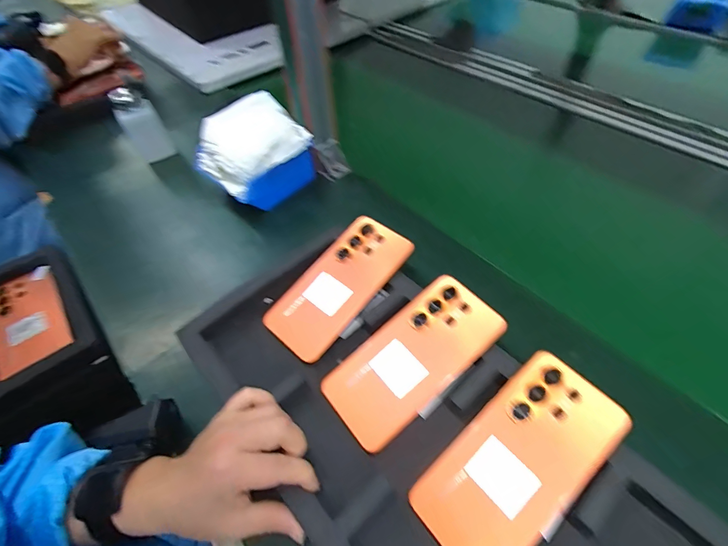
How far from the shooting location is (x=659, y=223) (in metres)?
0.607

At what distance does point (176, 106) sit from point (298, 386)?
741mm

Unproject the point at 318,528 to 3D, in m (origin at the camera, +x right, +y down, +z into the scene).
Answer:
(-0.033, 0.186, 0.259)

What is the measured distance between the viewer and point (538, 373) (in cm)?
29.8

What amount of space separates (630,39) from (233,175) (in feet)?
3.802

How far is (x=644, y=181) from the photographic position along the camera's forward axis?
0.614m

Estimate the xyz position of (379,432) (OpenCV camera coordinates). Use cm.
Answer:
(1.3, 13.7, 30.5)

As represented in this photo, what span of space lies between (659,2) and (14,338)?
1.486m

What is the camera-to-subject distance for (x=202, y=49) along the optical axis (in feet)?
3.006

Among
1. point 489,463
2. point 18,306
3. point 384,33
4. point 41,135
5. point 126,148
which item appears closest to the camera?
point 489,463

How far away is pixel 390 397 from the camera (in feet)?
1.038

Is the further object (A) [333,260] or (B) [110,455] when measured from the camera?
(A) [333,260]

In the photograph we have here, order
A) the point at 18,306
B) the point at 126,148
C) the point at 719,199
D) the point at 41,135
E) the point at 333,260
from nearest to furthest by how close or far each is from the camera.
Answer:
the point at 333,260 → the point at 18,306 → the point at 719,199 → the point at 126,148 → the point at 41,135

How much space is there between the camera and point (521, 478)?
0.269m

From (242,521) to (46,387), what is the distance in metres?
0.322

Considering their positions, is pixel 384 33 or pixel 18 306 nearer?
pixel 18 306

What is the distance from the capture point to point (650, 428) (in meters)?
0.343

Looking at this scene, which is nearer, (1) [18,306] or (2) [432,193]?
(1) [18,306]

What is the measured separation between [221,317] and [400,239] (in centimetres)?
20.7

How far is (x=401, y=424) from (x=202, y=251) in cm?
34.0

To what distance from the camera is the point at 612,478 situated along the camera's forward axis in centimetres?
26.4

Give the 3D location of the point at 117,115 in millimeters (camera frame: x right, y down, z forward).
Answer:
(-392, -250, 564)

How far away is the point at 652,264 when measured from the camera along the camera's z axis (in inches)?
24.26
